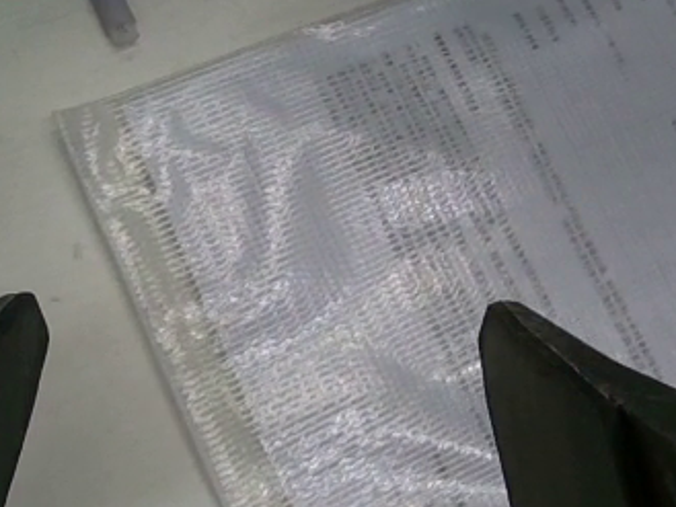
Depth check: is point (668,423) in front of point (259,11) from the camera's point of view?
Yes.

Find the depth of point (171,1). [inches]
I'd say 12.4 in.

From where this photo was taken, how far away is point (70,265)? [inches]
It's roughly 11.3 in from the lens.

the depth at point (395,115)? [inches]
The depth is 12.8 in.

